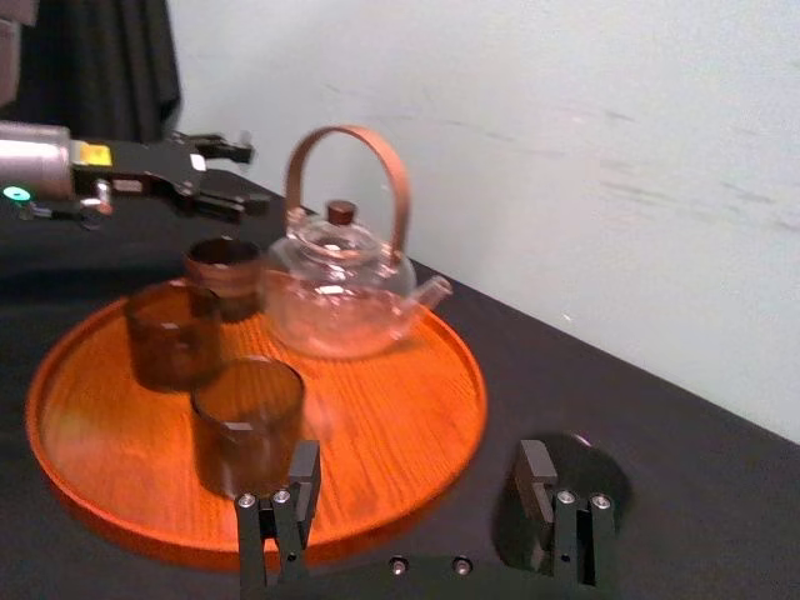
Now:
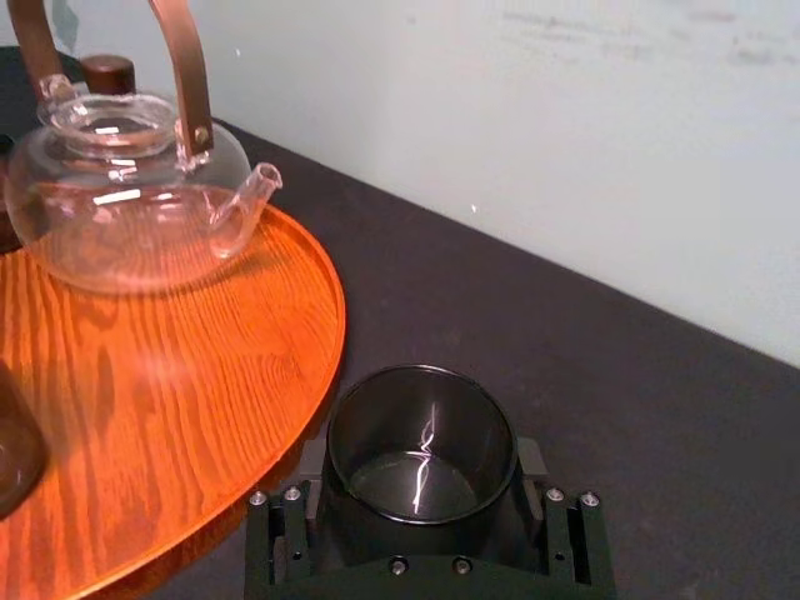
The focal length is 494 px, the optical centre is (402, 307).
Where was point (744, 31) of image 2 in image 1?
[781, 210]
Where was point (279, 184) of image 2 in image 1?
[450, 292]
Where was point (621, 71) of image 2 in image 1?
[690, 228]
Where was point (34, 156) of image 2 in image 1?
[281, 258]
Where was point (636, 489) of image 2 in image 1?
[711, 534]
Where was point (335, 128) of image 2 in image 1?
[457, 249]
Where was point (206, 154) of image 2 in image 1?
[396, 268]
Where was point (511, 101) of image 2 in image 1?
[604, 242]
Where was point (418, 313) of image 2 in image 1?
[531, 392]
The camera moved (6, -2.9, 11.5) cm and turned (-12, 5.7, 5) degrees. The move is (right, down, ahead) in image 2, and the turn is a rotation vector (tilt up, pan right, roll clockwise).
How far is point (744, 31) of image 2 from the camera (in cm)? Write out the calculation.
In image 1: (781, 210)
Lens distortion: small
With the camera's turn undone = (781, 210) rotated by (12, -5.7, -5) degrees = (717, 76)
Disparity in y = 76 - 31 = 45 px
Pixels from centre = 76 - 307 = -231 px
Depth = (focal length · move down - pixels from centre · move ahead) / disparity = (494 · (-2.9) - (-231) · 11.5) / 45 = (-1432.6 - (-2656.5)) / 45 = 1223.9 / 45 = 27.2 cm
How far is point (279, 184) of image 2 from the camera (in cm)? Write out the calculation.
In image 1: (450, 292)
Lens distortion: small
With the camera's turn undone = (450, 292) rotated by (12, -5.7, -5) degrees = (395, 184)
Disparity in x = 395 - 279 = 116 px
Pixels from centre = 395 - 402 = -7 px
Depth = (focal length · move right - pixels from centre · move ahead) / disparity = (494 · 6 - (-7) · 11.5) / 116 = (2964 - (-80.5)) / 116 = 3044.5 / 116 = 26.2 cm
